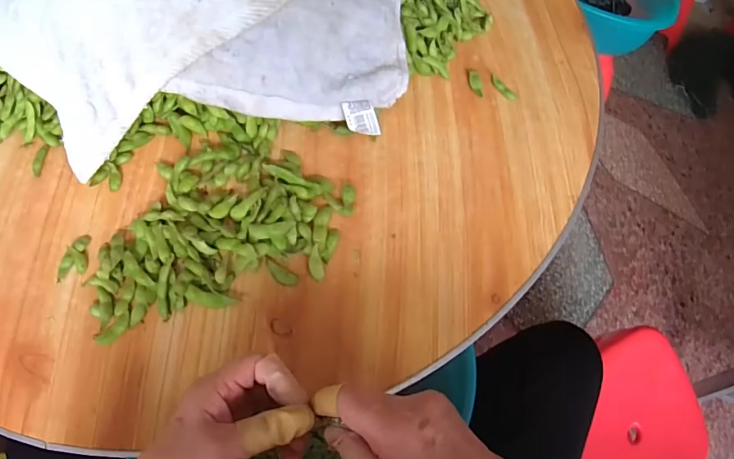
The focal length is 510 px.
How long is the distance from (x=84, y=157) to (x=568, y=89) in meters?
0.537

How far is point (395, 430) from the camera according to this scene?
265mm

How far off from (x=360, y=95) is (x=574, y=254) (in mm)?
1023

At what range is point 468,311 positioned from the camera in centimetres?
42.2

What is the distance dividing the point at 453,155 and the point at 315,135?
137 millimetres

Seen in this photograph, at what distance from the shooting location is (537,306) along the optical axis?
1229 millimetres

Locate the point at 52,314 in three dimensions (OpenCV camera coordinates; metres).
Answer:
(-0.279, 0.079, 0.387)

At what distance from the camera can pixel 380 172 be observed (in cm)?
47.7

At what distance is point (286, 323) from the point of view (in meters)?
0.405

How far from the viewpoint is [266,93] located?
0.443 metres

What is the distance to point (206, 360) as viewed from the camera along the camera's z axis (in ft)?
1.262

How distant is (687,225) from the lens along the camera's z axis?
4.566 feet

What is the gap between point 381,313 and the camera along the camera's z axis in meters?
0.416

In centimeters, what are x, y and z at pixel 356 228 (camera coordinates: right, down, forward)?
(-0.9, -0.1, 45.0)

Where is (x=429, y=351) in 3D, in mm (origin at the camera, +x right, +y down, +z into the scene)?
(54, 98, 405)
